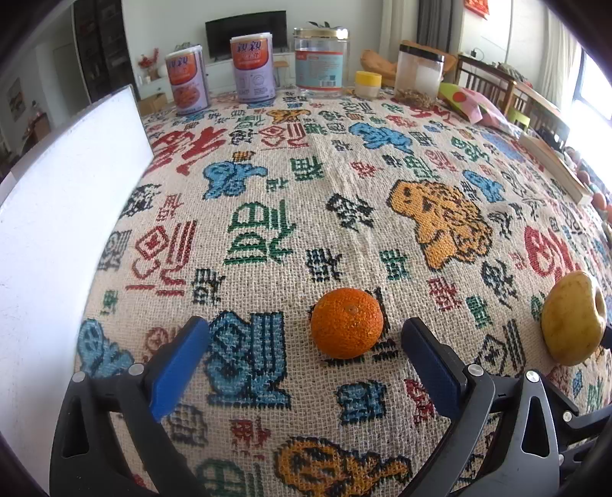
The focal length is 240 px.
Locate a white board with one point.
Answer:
[57, 229]

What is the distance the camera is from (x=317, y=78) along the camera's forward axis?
0.968 feet

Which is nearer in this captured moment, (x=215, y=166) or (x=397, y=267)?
(x=397, y=267)

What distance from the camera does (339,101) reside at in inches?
12.25

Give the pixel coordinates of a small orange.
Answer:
(346, 323)

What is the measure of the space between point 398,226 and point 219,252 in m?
0.120

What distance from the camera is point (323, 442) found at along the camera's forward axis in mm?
79

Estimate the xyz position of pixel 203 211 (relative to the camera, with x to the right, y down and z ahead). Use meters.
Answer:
(-0.075, -0.032, 0.165)

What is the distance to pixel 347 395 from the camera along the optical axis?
93mm

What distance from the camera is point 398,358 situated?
0.333ft

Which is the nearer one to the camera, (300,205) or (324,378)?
(324,378)

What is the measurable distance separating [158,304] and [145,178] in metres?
0.159

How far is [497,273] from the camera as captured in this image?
128 millimetres

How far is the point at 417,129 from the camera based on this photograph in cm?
25.9

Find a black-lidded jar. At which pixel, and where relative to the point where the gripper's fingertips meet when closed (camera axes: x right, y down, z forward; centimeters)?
(419,75), offset (20.2, -34.3, 15.4)

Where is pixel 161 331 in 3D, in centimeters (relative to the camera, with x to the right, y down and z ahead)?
(-7.9, 4.4, 11.0)

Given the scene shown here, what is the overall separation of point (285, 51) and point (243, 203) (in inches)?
108.41

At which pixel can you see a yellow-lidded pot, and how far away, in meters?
(368, 84), 0.313 meters

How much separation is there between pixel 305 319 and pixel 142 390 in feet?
0.273

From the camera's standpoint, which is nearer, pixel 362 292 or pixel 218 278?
pixel 362 292

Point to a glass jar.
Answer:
(321,61)

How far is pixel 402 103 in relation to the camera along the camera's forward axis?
33.5cm
